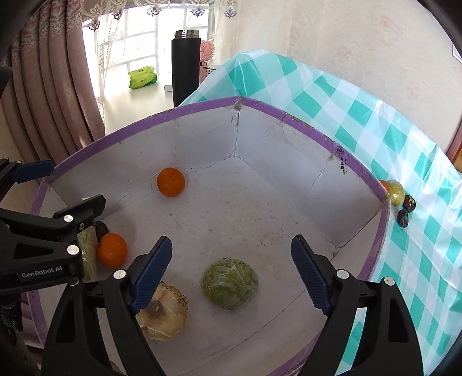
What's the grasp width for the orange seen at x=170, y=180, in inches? It's about 1.6 inches across.
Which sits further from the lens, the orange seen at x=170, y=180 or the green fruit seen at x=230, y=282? The orange is more distant.
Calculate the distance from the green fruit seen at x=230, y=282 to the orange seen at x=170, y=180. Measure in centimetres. approx 15.6 centimetres
